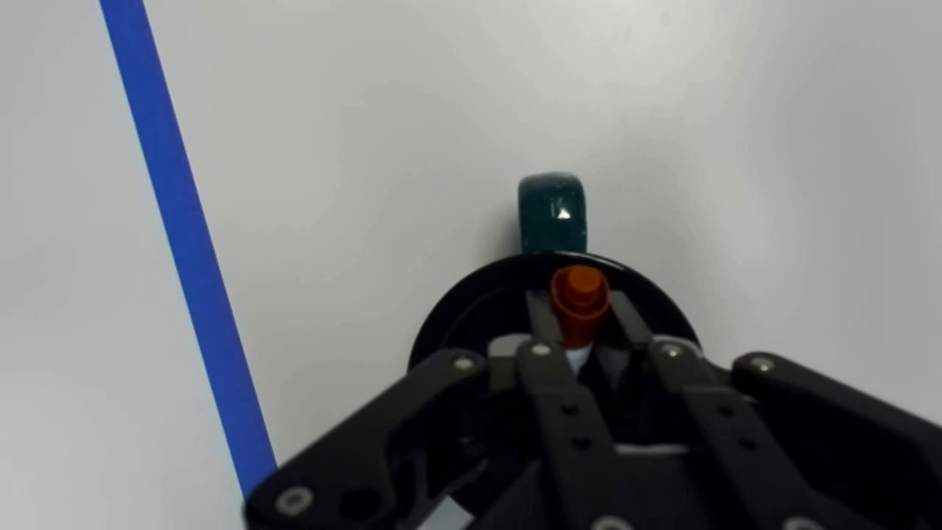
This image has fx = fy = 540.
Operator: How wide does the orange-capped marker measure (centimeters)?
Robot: 1.7
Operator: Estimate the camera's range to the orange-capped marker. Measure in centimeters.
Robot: 15.5
